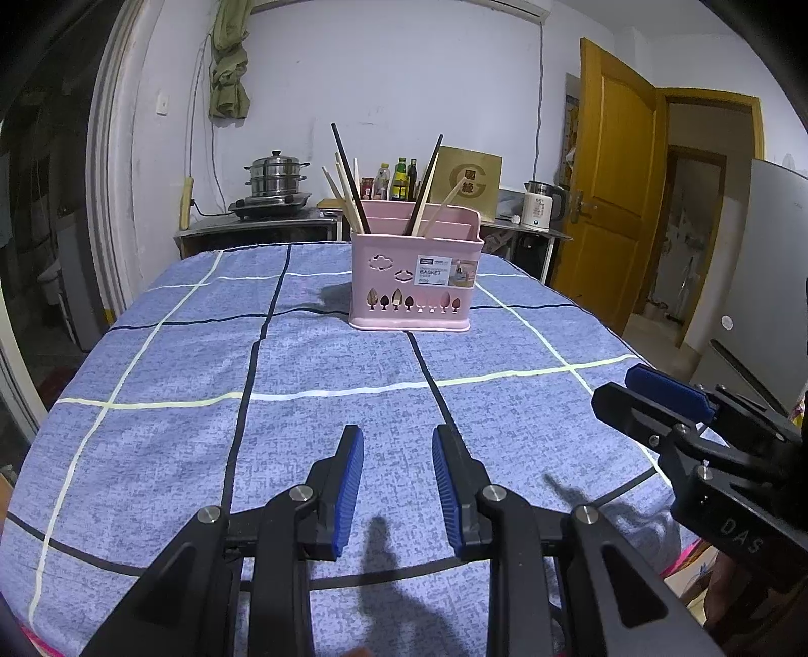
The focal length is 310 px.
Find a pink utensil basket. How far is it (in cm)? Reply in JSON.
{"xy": [427, 274], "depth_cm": 33.3}
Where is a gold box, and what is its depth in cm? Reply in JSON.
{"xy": [478, 194], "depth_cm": 117.8}
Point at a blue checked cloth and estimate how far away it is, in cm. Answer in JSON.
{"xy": [172, 418], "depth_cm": 20.2}
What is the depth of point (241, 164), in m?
1.31
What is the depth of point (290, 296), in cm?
41.4
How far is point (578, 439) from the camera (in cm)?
22.5
